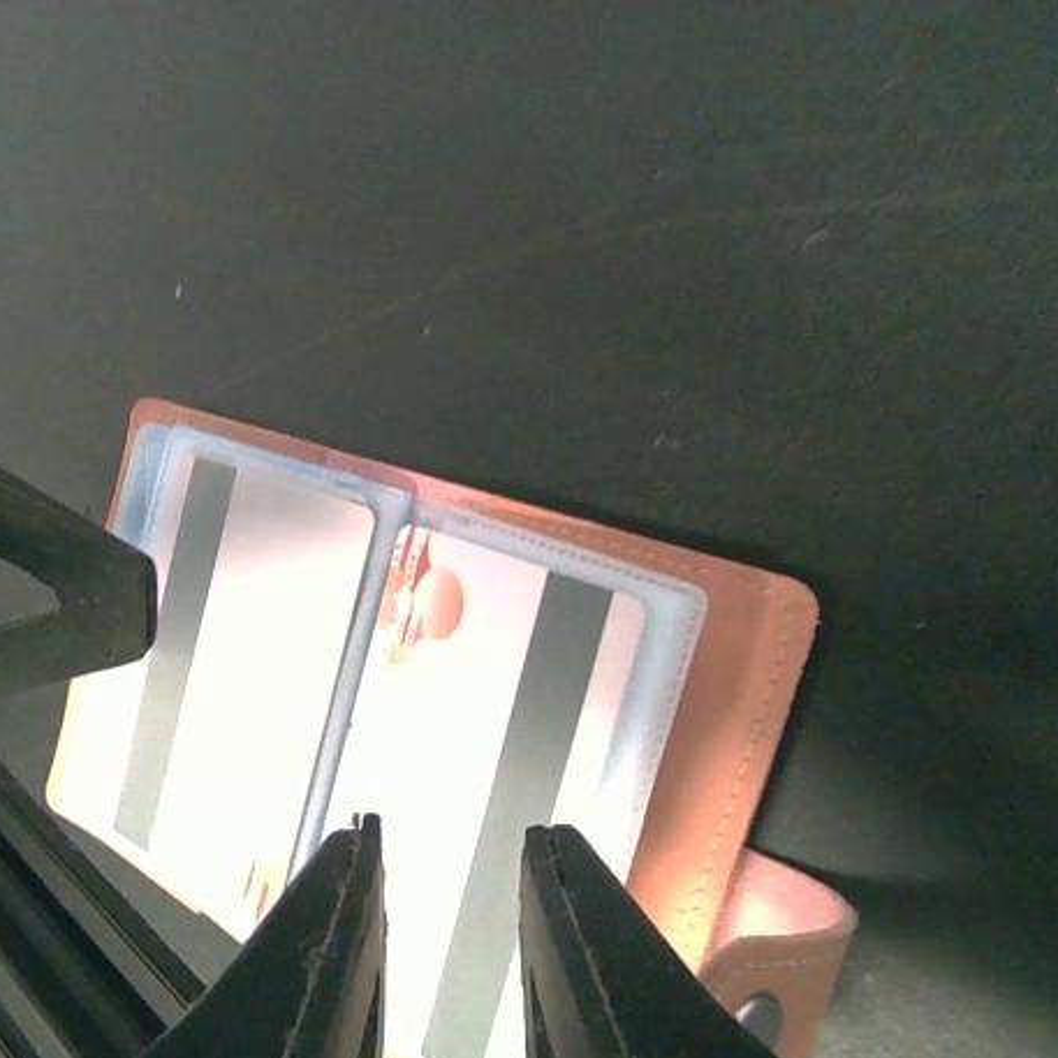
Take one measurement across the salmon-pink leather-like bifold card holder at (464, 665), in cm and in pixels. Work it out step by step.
True span: about 9.8 cm
Edge pixels: (386, 1051), (539, 510)
Span in the image = sqrt((539 - 386)^2 + (1051 - 510)^2) = 562 px
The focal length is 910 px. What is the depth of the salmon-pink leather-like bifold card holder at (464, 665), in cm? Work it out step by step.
Distance from the camera = focal length * true span / span in the image = 910 * 9.8 / 562 = 15.9 cm
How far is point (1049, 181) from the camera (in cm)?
12.0
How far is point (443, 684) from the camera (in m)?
0.159
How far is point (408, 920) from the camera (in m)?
0.157
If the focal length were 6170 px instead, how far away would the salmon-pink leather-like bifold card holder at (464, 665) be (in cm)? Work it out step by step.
Distance from the camera = focal length * true span / span in the image = 6170 * 9.8 / 562 = 107.6 cm
